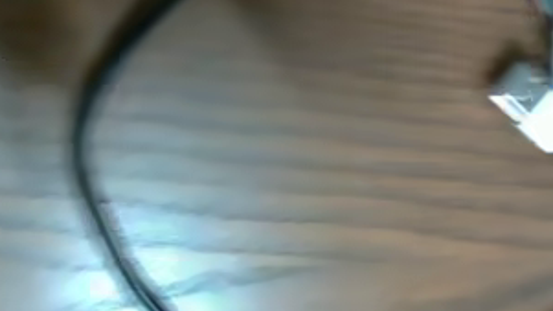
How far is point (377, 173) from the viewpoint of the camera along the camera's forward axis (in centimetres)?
16.8

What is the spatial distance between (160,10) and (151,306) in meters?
0.079

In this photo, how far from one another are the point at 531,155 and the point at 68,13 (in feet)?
0.444

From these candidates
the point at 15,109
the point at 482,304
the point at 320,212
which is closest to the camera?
the point at 15,109

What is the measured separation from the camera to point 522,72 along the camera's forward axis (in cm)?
16.1

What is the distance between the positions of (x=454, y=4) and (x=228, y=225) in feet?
0.270

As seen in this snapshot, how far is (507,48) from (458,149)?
0.030 meters

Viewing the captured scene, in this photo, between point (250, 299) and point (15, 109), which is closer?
point (15, 109)

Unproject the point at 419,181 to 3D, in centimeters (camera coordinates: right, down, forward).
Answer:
(4.0, 0.7, 17.3)

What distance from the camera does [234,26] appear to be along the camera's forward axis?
14.3 centimetres

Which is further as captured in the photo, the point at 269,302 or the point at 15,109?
the point at 269,302

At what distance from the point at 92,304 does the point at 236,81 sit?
0.070 metres

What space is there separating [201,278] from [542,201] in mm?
108

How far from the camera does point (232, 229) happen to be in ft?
0.527

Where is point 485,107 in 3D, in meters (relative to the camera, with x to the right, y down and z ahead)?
(0.058, -0.013, 0.171)

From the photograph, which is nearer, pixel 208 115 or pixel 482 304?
pixel 208 115

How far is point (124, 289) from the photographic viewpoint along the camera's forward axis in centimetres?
15.7

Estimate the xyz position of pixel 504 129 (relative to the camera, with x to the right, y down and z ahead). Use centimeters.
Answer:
(6.5, -0.7, 17.6)

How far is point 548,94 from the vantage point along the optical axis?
0.528 ft

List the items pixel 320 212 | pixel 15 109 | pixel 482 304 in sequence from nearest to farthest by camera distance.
pixel 15 109 < pixel 320 212 < pixel 482 304

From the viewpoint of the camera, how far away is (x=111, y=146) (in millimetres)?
144

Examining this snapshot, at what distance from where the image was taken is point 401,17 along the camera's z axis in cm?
15.5

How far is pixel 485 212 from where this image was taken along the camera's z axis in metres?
0.183
